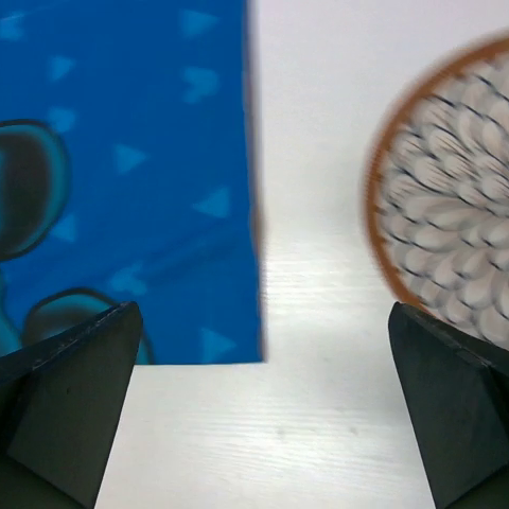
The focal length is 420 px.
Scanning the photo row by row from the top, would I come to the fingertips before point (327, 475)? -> Yes
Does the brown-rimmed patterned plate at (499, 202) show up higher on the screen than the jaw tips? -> Yes
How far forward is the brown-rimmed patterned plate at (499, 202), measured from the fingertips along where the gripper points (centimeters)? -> Around 12.3 centimeters
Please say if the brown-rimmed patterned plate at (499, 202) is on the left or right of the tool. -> Right
